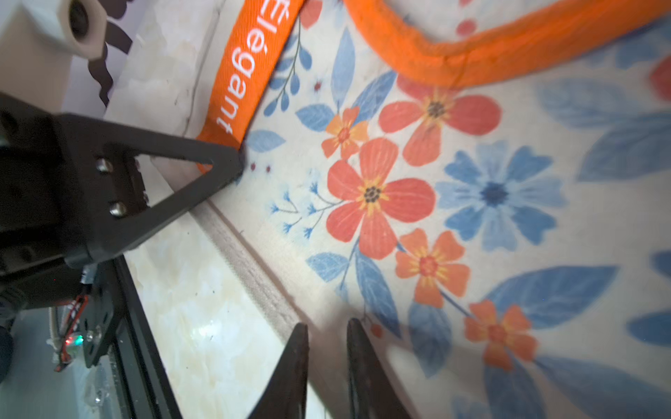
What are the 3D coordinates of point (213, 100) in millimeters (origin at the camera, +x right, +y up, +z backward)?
(-79, 66, -163)

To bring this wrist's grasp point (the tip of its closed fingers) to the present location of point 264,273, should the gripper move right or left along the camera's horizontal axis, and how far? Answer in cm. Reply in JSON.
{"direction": "left", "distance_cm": 3.5}

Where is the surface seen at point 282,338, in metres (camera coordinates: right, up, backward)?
(-0.022, -0.065, -0.119)

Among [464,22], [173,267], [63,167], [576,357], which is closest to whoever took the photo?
[576,357]

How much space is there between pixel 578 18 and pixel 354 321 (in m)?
0.11

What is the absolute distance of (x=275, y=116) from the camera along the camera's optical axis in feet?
0.46

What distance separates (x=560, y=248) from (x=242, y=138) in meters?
0.16

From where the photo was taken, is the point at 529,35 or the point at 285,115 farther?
the point at 285,115

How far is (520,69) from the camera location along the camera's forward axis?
7.3 cm

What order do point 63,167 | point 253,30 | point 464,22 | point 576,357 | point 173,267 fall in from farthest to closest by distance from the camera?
point 173,267 > point 253,30 > point 63,167 > point 464,22 > point 576,357

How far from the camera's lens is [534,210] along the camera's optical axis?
0.07m

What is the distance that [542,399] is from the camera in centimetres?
6.4

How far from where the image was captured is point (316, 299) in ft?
0.36

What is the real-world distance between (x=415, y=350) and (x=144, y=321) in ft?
0.78

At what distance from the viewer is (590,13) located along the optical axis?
0.06 m

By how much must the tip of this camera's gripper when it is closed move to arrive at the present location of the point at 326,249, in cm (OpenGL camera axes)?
(-0.1, 3.0, -1.4)

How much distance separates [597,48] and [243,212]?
15.8 cm

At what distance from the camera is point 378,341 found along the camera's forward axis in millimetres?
91

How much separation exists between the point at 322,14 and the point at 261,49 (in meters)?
0.04

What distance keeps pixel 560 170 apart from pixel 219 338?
0.18 metres

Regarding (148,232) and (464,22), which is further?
(148,232)

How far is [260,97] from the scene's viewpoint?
0.478 feet

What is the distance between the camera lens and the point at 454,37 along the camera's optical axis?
0.08 metres

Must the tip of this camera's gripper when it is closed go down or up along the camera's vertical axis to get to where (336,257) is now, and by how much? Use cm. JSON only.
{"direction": "up", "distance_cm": 2.7}

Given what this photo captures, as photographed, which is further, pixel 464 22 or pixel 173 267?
pixel 173 267

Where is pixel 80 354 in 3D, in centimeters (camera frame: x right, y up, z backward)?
(-26.8, -15.6, -25.6)

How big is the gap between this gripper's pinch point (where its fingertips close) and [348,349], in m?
0.009
